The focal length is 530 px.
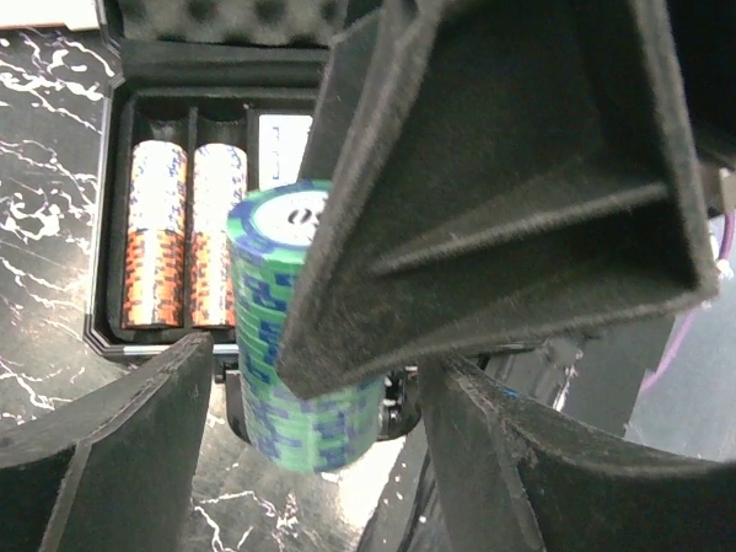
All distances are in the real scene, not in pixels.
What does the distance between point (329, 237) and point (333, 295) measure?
0.013 meters

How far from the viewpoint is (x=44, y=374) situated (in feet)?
1.171

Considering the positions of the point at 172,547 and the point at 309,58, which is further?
the point at 309,58

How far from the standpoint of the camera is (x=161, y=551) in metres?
0.101

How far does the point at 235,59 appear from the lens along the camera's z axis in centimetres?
38.7

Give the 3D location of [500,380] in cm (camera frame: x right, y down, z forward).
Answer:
(10.2, 8.1, 42.0)

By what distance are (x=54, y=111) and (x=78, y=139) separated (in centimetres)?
3.3

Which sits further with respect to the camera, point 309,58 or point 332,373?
point 309,58

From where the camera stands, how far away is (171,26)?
0.383 m

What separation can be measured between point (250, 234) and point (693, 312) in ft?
1.507

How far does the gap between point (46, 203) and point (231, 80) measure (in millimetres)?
173

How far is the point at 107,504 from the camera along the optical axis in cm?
7.4

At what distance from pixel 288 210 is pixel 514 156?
5.4cm

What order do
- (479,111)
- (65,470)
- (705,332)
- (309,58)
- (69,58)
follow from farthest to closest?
(705,332) → (69,58) → (309,58) → (479,111) → (65,470)

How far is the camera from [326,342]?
0.341 ft

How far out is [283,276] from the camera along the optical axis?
10.6 centimetres

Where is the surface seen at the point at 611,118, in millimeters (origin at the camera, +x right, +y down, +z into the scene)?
(36, -23, 83)

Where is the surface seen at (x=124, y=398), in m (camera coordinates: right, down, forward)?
(-0.044, 0.022, 0.092)

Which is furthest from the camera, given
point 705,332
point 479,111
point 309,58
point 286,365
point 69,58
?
point 705,332

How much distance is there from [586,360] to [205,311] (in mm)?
296

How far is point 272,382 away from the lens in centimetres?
12.2

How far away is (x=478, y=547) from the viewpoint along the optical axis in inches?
3.71

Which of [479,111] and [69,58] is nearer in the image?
[479,111]
